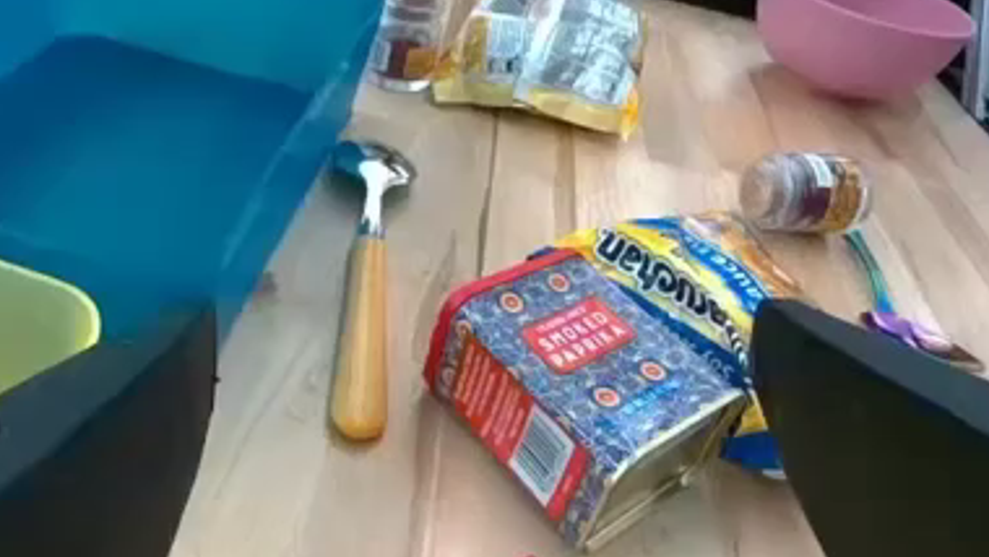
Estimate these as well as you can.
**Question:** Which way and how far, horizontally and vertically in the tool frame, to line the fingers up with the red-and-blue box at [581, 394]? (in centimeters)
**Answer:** right by 3.9, down by 9.0

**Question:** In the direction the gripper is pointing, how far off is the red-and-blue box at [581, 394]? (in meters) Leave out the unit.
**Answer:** 0.121

